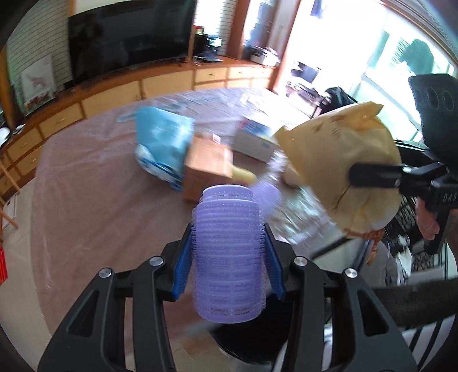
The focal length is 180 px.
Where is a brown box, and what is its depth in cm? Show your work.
Location: (209, 159)
Endpoints: (184, 168), (232, 171)
Apparent size = sqrt((232 - 184)^2 + (171 - 168)^2) = 48 px
Actual size: about 4.9 cm
Depth = focal length * actual size / apparent size = 180 * 4.9 / 48 = 18.4 cm
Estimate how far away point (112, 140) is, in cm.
26.2
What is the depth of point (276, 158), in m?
0.30
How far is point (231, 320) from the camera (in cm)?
8.1
